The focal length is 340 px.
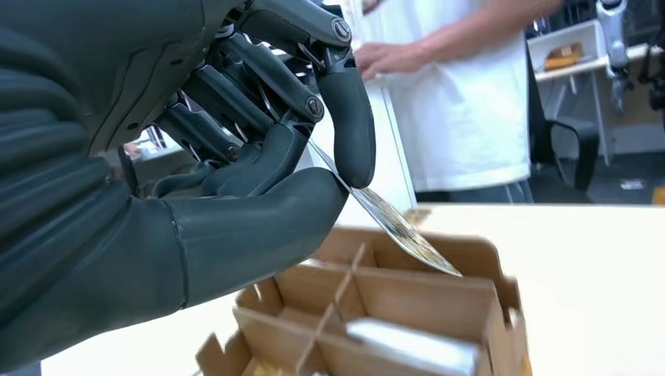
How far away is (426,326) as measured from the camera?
200mm

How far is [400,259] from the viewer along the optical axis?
0.732ft

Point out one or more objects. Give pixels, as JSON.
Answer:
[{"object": "thin patterned card", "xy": [393, 223]}, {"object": "box", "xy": [407, 305]}]
